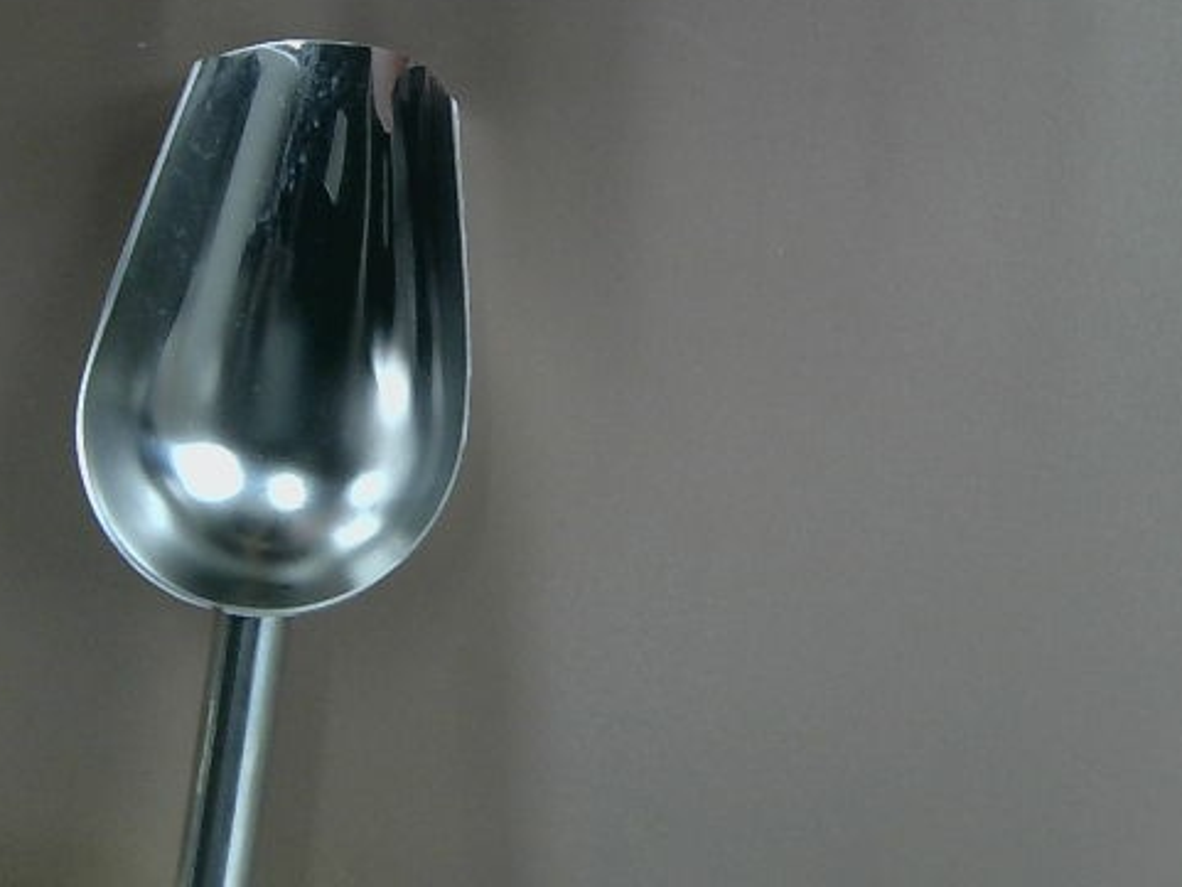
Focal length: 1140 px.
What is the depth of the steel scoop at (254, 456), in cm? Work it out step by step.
Real size ~ 9.5 cm
Edge pixels: (80, 405), (438, 511)
Size in pixels = sqrt((438 - 80)**2 + (511 - 405)**2) = 373 px
Distance from the camera = focal length * real size / size in pixels = 1140 * 9.5 / 373 = 29.0 cm
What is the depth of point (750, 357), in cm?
32.4
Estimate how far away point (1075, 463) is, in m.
0.325
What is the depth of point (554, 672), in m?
0.336
